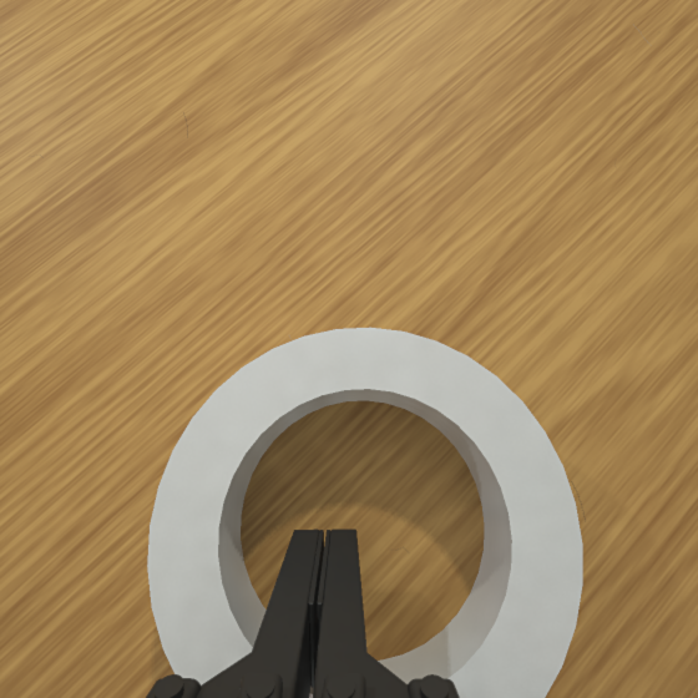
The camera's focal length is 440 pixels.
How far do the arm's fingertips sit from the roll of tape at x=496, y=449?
5.8 cm
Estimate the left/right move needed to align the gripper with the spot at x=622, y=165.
right 11.1 cm
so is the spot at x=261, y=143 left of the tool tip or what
yes
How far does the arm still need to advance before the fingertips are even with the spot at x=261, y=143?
6.4 cm
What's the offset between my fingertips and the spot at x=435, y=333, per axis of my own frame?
right 3.6 cm, then up 6.3 cm, then forward 3.6 cm
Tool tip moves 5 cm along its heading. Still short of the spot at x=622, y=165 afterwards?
yes
